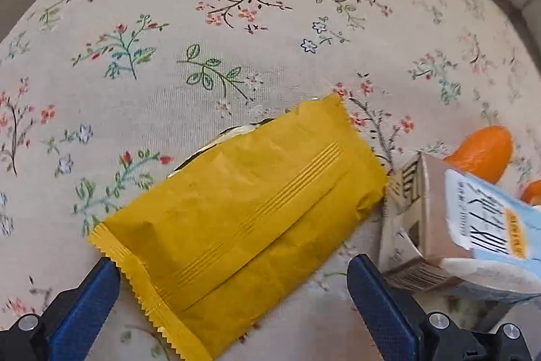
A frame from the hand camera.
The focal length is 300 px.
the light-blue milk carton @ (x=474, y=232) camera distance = 92 mm
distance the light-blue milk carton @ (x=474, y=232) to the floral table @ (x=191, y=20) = 178 mm
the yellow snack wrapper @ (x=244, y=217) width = 71 mm
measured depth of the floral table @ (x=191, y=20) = 151 mm
